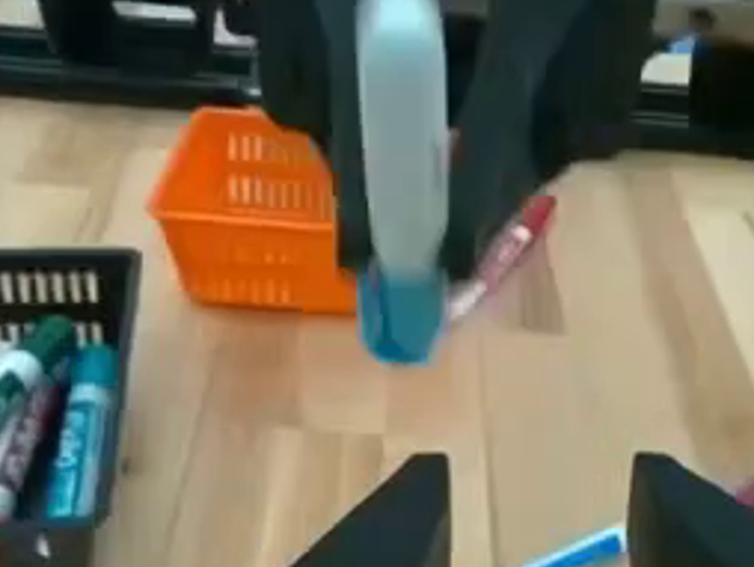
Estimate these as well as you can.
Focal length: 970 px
What's the grasp width for the blue cap at 399,319 in centimeters? Digits only. -> 1.4
